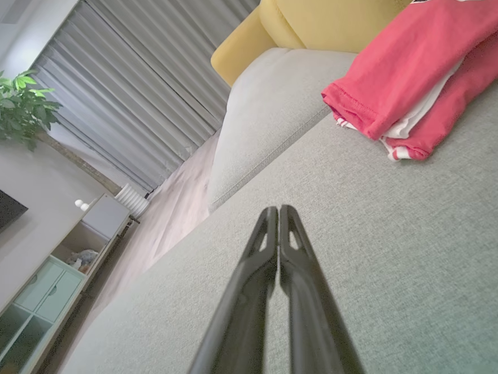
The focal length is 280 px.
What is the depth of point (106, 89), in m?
3.41
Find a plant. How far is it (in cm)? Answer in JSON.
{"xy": [12, 109], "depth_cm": 258.1}
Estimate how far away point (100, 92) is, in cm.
341.7
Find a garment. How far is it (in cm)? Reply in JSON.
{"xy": [440, 63], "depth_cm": 21.9}
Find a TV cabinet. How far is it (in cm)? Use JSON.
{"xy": [55, 283], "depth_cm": 197.3}
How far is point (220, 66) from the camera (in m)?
2.67
